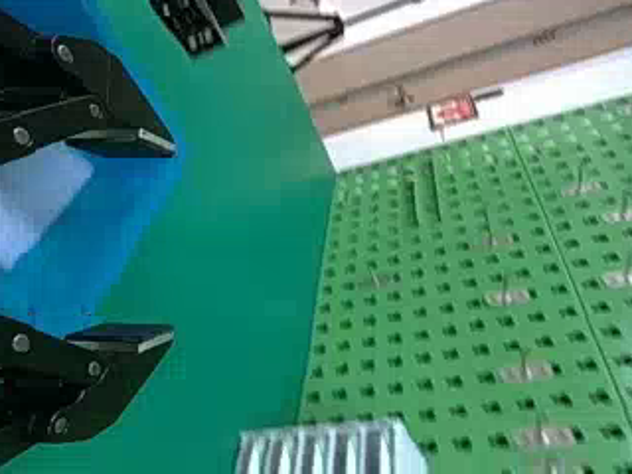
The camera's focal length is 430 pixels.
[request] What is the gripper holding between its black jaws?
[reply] Nothing; the jaws are open
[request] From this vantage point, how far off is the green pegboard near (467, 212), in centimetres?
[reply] Around 93.4cm.
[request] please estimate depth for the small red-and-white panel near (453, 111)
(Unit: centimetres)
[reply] Around 150.6cm.
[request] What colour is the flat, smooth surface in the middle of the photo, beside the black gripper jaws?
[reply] The flat surface is green.
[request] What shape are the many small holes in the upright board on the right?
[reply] The holes are roughly square.
